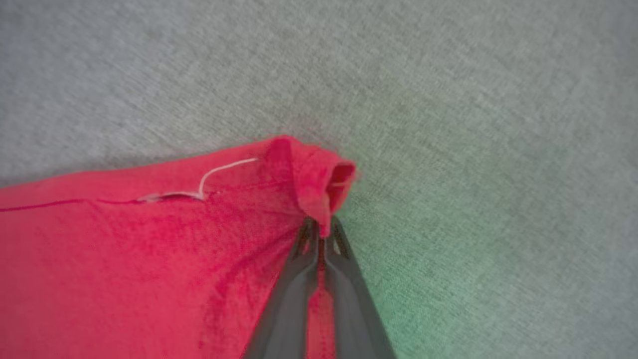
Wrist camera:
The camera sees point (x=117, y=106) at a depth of 90 mm.
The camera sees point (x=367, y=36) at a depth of 85 mm.
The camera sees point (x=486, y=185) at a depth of 86 mm.
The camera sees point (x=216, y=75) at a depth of 88 mm.
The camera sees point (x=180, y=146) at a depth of 91 mm.
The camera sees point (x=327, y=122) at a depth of 89 mm.
